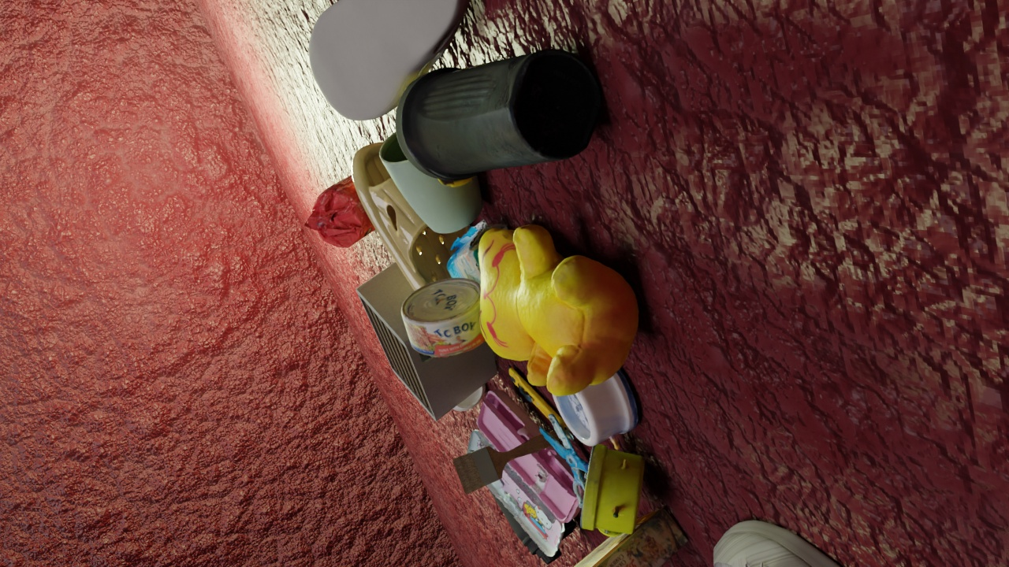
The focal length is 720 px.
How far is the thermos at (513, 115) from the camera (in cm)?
56.5
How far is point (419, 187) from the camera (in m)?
0.723
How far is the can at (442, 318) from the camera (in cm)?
71.9
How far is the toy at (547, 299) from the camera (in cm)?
62.0
